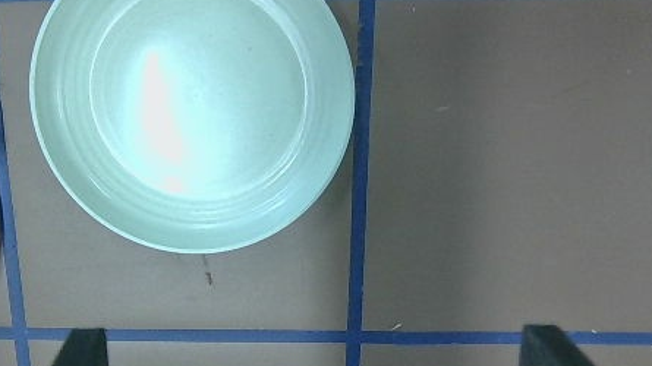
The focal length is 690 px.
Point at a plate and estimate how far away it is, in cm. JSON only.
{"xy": [191, 68], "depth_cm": 43.1}
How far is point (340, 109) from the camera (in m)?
0.421
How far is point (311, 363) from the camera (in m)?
0.494
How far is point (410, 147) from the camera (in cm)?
44.6
